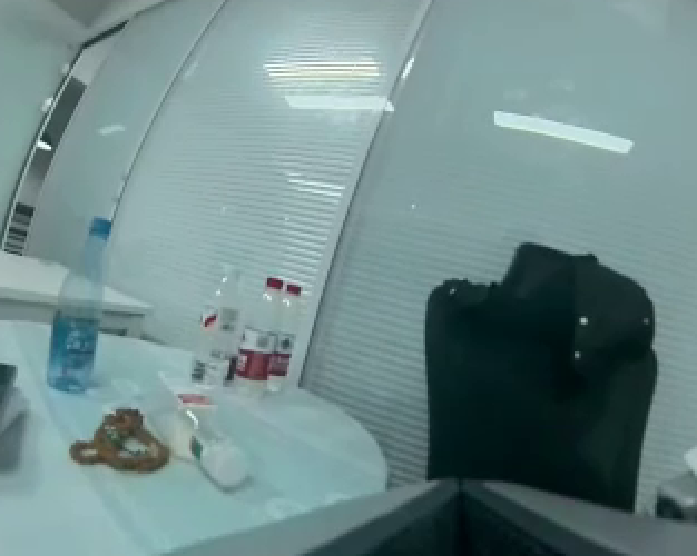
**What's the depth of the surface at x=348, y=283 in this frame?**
0.912 m

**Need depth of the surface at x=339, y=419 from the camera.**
0.634 m

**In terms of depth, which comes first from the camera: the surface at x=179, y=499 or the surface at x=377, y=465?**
the surface at x=179, y=499

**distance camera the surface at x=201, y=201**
1.206 m

